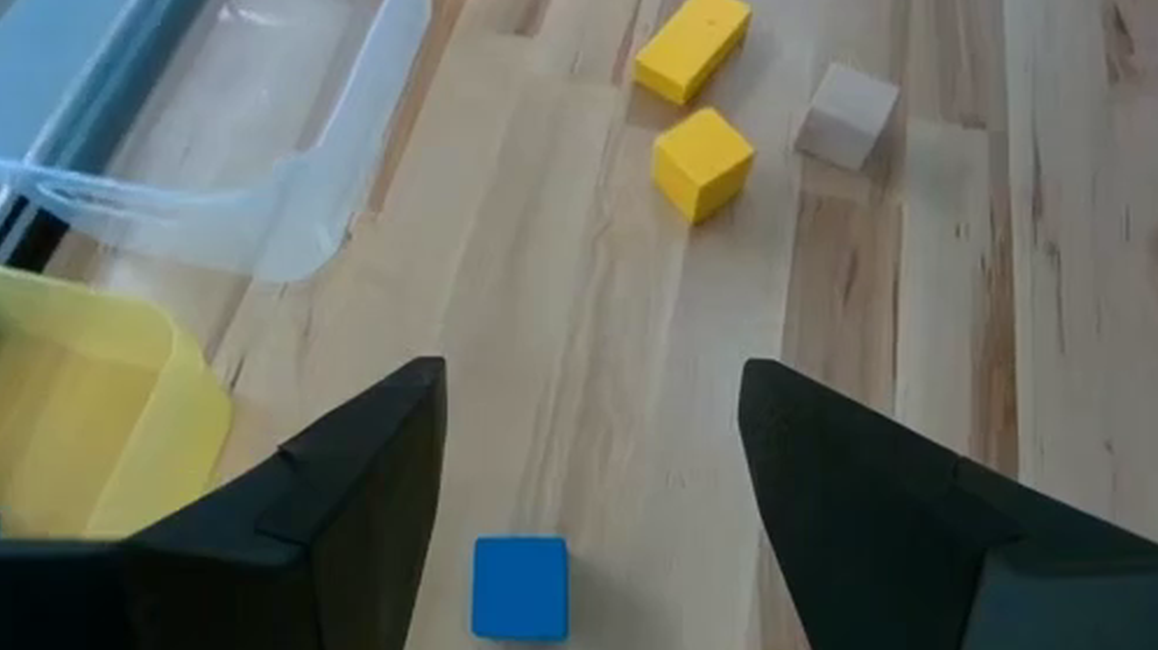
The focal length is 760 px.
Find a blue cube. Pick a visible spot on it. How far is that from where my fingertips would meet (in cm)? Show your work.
Where the fingertips would meet: at (608, 398), depth ≈ 11.0 cm
Blue cube: at (523, 585), depth ≈ 23.7 cm
Forward = object depth - fingertip depth = 23.7 - 11.0 = 12.7 cm
Right of the fingertips ≈ -1.5 cm
Down from the fingertips ≈ 8.2 cm
Straight-line distance = sqrt(forward^2 + right^2 + down^2) = sqrt(12.7^2 + (-1.5)^2 + 8.2^2) = 15.2 cm
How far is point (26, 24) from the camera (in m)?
0.307
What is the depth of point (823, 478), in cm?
8.4
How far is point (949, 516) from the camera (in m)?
0.064
